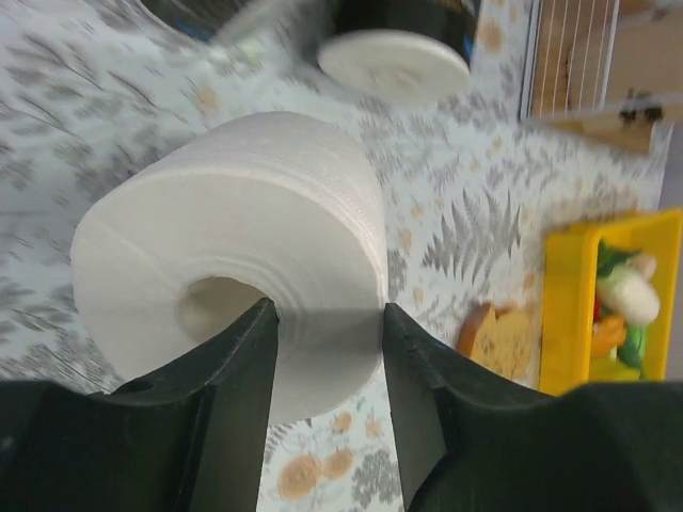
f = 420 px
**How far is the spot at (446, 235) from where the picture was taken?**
roughly 407 mm

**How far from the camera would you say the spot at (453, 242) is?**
roughly 413 mm

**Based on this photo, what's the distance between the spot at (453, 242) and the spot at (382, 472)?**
roughly 236 mm

